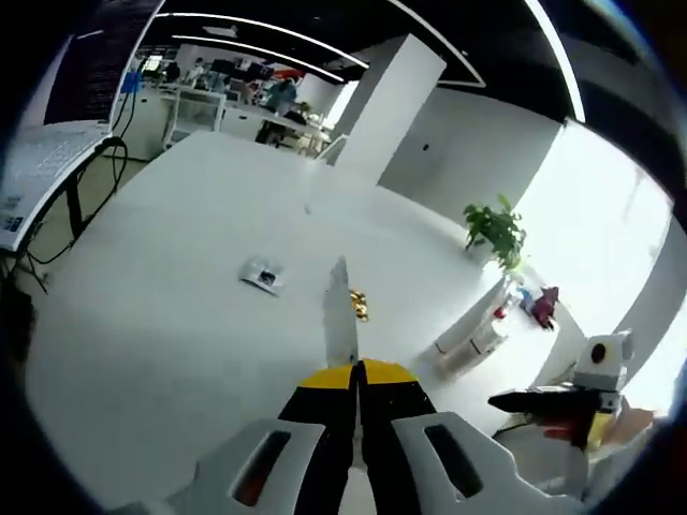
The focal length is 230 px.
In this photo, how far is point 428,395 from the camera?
0.27 m

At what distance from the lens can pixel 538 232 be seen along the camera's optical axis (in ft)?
6.00

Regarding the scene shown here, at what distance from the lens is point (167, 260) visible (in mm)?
237

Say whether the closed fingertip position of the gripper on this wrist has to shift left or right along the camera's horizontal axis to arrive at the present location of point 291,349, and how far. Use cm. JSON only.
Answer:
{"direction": "left", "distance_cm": 6.3}

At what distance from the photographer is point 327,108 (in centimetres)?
504.4

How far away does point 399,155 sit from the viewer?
11.548ft

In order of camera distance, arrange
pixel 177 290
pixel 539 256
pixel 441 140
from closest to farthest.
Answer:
pixel 177 290
pixel 539 256
pixel 441 140

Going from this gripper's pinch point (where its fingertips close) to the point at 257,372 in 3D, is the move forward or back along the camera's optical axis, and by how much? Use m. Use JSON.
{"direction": "forward", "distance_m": 0.074}

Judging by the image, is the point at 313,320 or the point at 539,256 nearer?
the point at 313,320

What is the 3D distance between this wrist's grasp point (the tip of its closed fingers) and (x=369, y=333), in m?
0.21

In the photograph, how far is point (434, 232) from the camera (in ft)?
3.33

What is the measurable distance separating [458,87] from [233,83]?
3824 millimetres

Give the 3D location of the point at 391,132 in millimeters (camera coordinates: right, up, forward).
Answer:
(573, 1670, 2678)

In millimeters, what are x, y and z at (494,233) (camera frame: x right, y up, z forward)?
(683, 113, 905)

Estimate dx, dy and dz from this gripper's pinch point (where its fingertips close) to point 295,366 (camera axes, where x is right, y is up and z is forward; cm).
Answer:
(-5.6, -7.0, 10.3)

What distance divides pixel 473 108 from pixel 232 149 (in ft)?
11.08

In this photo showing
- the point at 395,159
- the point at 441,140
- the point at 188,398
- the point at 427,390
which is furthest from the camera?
the point at 395,159

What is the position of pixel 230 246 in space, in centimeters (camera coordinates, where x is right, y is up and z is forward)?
(-18.5, 1.8, 32.2)

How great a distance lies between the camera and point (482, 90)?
2.29 meters

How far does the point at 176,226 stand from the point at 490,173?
3049 mm

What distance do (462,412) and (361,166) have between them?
9.921 ft

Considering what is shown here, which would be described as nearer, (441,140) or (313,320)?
(313,320)

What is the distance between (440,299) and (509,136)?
2.89 m

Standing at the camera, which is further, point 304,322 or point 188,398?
point 304,322

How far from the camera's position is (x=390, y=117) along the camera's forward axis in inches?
99.25

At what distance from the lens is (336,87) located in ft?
15.85

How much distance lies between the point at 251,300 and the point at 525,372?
0.69 metres
